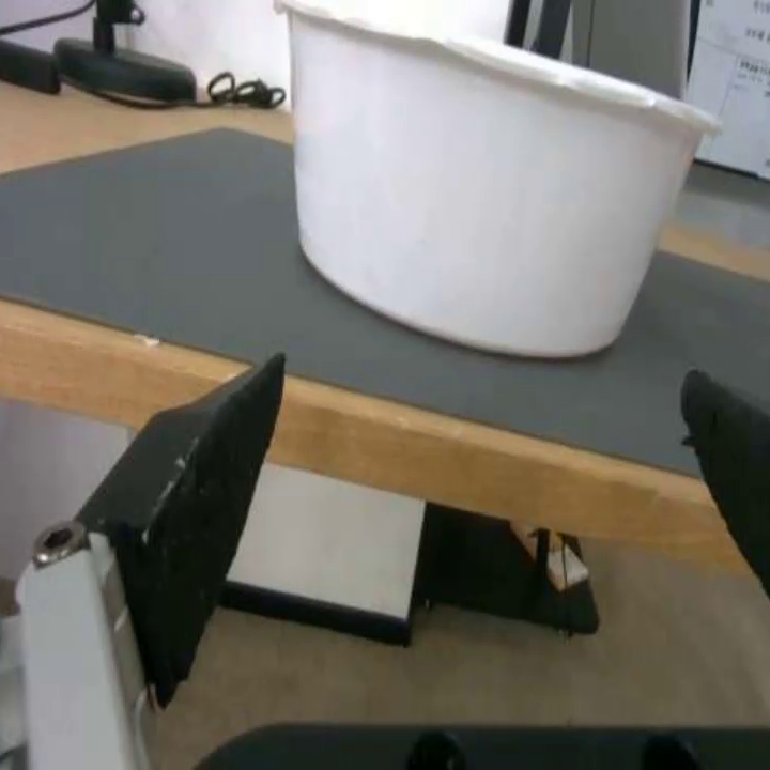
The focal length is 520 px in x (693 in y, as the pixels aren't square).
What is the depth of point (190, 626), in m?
0.088
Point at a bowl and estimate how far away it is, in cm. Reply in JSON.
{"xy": [486, 193], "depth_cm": 20.9}
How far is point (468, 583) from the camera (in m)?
1.244
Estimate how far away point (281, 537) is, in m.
1.079
